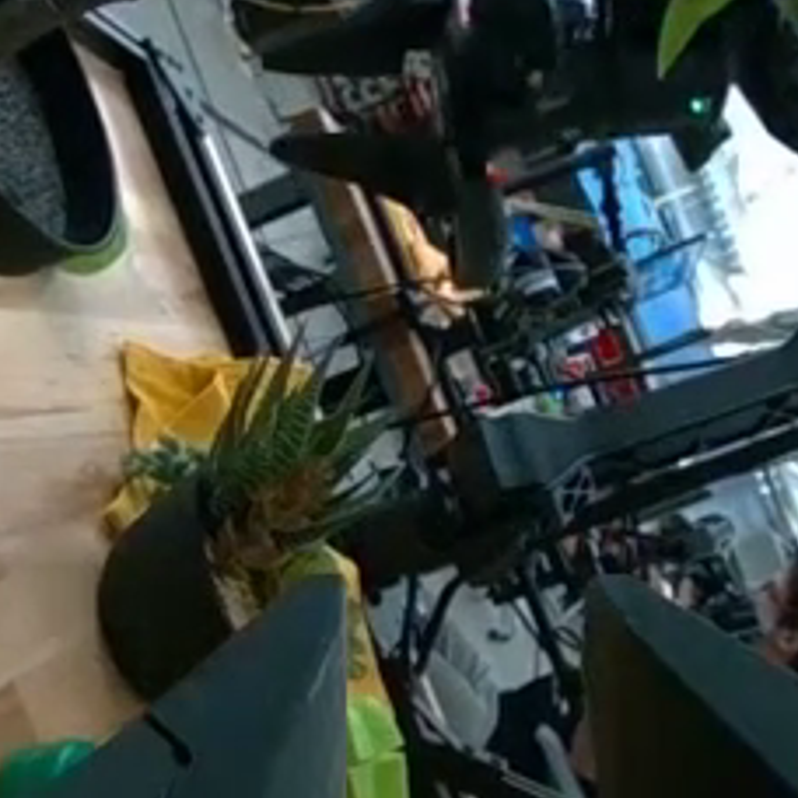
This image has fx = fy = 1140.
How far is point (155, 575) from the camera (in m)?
0.43
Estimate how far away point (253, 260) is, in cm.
84.2
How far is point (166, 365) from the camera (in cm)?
58.8
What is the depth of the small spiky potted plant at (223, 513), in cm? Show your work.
True span ≈ 13.0 cm
Edge pixels: (99, 613), (360, 406)
Span in pixels = sqrt((360 - 99)^2 + (613 - 406)^2) = 333 px
Depth = focal length * true span / span in pixels = 1140 * 13.0 / 333 = 44.5 cm
